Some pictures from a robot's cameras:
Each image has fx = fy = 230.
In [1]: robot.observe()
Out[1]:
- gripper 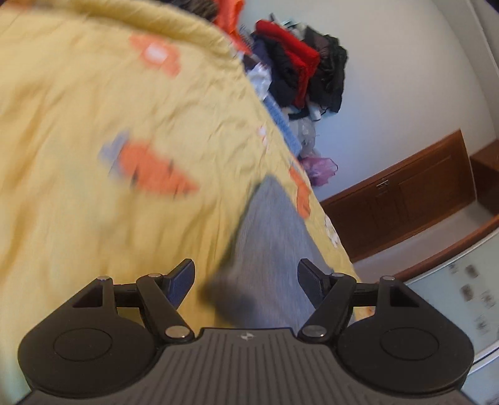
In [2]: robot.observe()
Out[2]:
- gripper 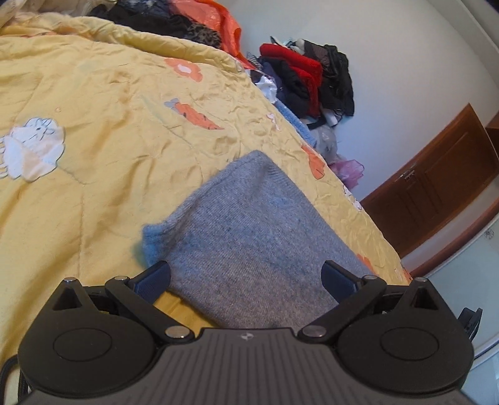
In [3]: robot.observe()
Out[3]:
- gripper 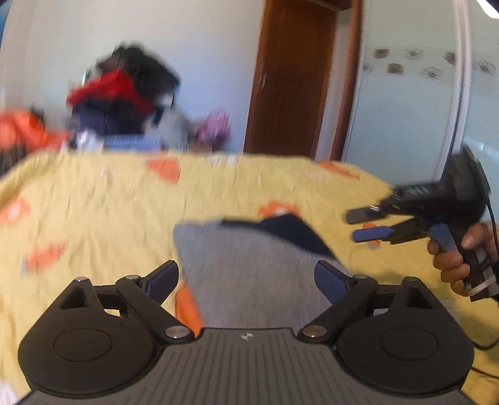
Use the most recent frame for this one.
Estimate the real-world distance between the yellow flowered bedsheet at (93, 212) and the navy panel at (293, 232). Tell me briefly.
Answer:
365 millimetres
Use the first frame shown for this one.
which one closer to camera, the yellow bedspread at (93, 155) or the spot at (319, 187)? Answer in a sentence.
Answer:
The yellow bedspread at (93, 155) is nearer the lens.
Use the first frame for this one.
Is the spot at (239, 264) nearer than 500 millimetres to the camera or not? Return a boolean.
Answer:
true
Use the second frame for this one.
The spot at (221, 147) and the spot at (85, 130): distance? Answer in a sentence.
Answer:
That's roughly 180 millimetres.
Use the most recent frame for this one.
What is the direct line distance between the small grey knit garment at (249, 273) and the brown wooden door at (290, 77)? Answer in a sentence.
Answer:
My estimate is 2485 millimetres.
